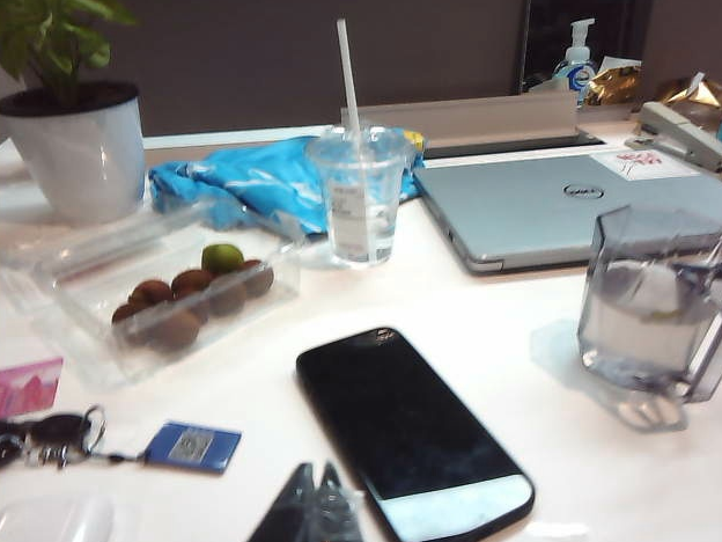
Question: Is the gap between the camera and the surface at (163,109) smaller than 40 cm? Answer yes or no.
Answer: no

Question: Estimate depth: the surface at (354,191).
Answer: ~43.5 cm

Question: Camera distance of the surface at (689,117)?
Answer: ~72.6 cm

Question: What distance is the surface at (150,373) from the camera at?
Answer: ~36.4 cm

Question: depth from camera for the surface at (459,351)
Answer: ~38.0 cm

Question: The surface at (242,109) is how far from the camera?
Answer: ~77.7 cm

